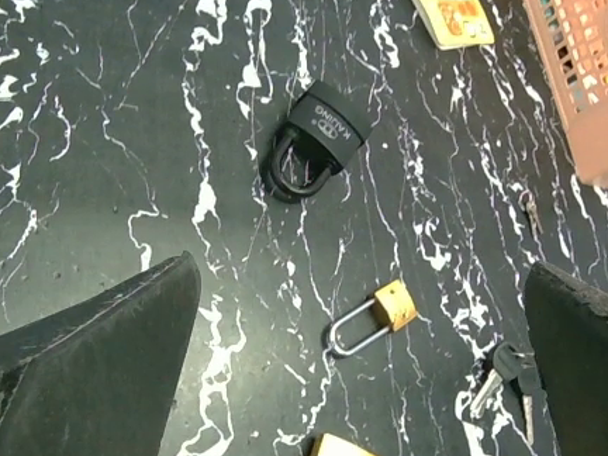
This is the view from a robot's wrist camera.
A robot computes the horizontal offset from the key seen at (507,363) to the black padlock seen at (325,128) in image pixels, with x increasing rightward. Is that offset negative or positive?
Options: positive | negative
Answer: negative
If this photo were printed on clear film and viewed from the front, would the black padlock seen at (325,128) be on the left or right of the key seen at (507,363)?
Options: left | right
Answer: left
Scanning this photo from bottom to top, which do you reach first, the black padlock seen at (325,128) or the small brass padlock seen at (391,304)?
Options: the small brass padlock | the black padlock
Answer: the small brass padlock
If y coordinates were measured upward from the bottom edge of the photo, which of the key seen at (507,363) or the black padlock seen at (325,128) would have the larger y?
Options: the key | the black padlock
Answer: the black padlock
